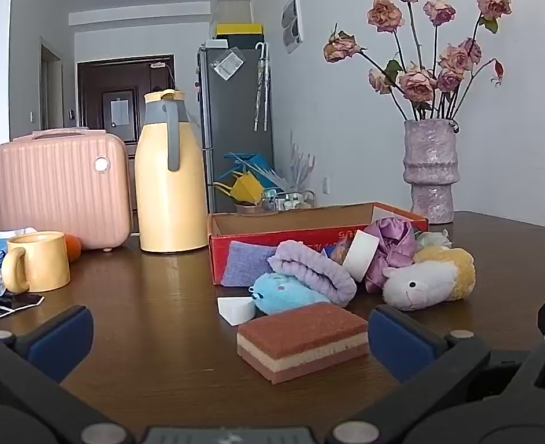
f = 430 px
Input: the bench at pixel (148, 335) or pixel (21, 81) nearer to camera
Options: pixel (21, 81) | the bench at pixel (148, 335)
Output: the bench at pixel (148, 335)
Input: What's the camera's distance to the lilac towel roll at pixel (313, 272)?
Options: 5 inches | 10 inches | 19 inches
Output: 19 inches
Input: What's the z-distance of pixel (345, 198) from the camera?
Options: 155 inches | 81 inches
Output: 81 inches
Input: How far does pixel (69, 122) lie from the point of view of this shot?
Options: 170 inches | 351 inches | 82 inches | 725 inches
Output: 170 inches
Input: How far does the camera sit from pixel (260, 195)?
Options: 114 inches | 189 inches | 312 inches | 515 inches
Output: 114 inches
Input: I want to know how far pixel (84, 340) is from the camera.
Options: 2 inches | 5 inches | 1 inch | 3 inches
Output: 5 inches
